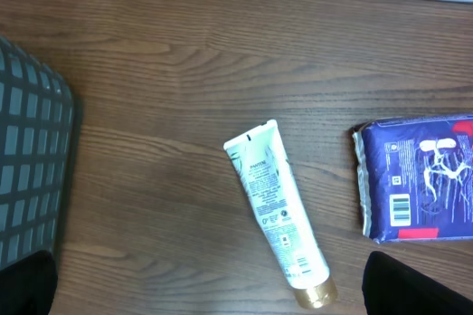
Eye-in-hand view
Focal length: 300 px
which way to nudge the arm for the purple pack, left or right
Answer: Right
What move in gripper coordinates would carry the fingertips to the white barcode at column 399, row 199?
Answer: 19.9 cm to the right; 9.2 cm down; 18.2 cm forward
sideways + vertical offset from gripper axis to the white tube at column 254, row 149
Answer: 5.9 cm to the right; 6.7 cm down
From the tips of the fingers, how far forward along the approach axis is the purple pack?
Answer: Approximately 19.5 cm
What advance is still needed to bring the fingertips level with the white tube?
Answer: Approximately 25.1 cm
